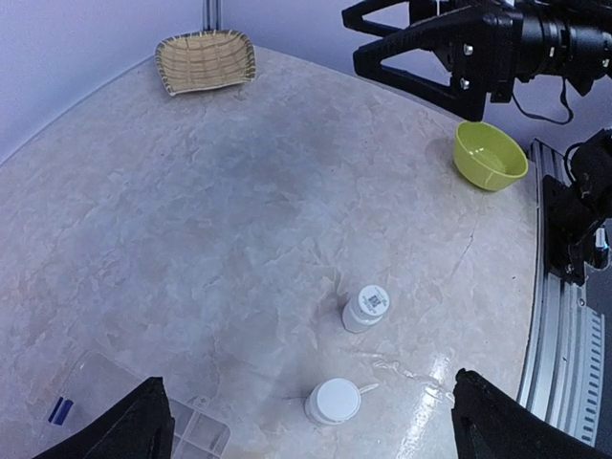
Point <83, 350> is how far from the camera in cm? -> 24.0
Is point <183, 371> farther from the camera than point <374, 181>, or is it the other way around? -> point <374, 181>
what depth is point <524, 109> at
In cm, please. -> 50.1
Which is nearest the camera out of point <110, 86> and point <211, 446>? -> point <211, 446>
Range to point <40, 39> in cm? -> 34.0
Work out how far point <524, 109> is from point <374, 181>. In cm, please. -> 37.0
